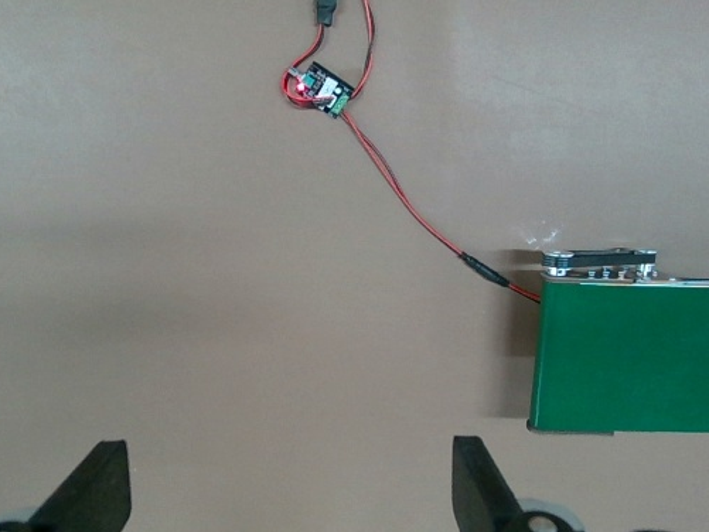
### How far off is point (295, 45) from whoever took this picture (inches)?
The camera is 20.8 in from point (295, 45).

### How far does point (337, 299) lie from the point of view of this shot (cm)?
Estimated at 58.5 cm.

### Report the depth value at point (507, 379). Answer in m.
Approximately 0.614 m.

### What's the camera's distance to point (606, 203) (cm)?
Somewhere near 57.8 cm.

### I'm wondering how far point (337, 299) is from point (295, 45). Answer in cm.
Approximately 26.1 cm.

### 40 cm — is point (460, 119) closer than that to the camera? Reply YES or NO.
NO

